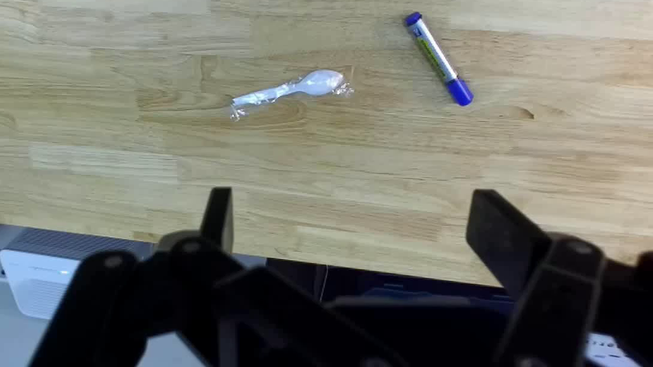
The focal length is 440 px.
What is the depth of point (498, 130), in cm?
55.5
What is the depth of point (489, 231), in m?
0.14
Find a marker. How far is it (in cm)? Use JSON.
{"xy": [459, 91], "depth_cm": 52.5}
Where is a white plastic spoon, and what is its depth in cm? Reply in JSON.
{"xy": [323, 80], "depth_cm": 55.3}
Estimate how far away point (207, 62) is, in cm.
57.6
